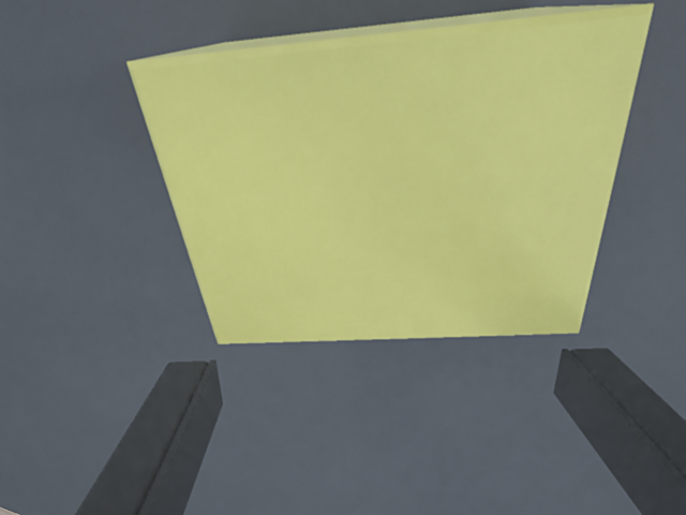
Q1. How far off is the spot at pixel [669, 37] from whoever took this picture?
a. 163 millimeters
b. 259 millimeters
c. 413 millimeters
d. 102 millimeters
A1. d

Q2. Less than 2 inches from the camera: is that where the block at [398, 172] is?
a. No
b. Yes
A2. a

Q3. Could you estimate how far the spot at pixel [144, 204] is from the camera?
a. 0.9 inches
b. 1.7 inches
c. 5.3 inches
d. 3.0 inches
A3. c

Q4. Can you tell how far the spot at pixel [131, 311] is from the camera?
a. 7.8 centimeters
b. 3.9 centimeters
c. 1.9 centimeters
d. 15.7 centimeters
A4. d

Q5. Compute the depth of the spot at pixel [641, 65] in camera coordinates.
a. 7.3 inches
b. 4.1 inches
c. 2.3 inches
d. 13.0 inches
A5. b

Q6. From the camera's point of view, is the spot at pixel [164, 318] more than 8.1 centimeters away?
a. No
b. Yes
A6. b

